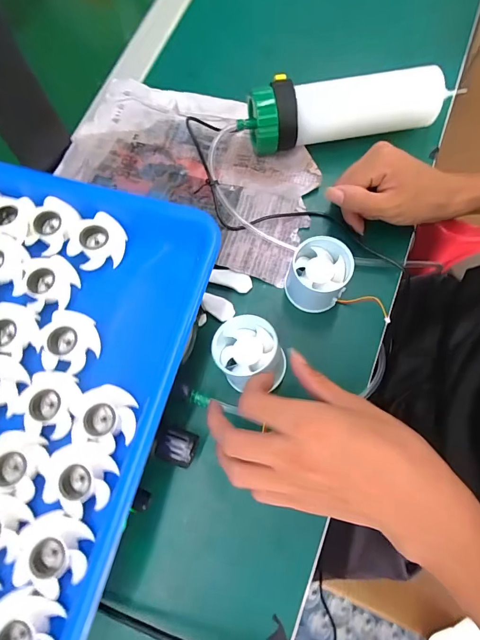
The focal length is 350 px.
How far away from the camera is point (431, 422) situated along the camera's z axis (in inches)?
14.60

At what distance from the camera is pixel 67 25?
1327 mm

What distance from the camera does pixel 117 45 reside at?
1494mm

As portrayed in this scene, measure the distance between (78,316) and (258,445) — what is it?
0.530 ft

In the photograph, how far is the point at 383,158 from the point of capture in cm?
29.9

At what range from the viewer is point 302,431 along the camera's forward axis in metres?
0.20

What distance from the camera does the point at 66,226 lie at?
0.28m

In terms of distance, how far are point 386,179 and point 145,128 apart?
10.66 inches

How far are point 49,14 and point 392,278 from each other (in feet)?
5.30

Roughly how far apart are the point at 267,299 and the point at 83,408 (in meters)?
0.19

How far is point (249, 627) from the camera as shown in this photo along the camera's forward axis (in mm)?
266

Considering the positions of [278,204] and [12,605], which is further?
[278,204]

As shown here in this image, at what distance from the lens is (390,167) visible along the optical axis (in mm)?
296

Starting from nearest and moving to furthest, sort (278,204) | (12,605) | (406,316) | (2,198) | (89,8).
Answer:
(12,605) → (2,198) → (278,204) → (406,316) → (89,8)

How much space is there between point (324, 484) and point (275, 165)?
1.036 ft

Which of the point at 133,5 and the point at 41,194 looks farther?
the point at 133,5

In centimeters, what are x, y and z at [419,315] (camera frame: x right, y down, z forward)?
(21.7, -0.5, 42.4)

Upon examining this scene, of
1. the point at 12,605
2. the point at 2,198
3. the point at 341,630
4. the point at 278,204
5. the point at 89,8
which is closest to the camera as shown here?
the point at 12,605

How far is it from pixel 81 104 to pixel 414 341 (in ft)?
6.16

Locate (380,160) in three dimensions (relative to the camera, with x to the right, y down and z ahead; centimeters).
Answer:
(12.0, -13.7, 30.0)

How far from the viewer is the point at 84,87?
1601 millimetres

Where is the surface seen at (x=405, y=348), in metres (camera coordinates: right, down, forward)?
(0.197, 0.034, 0.417)

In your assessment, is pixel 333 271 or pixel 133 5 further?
pixel 133 5
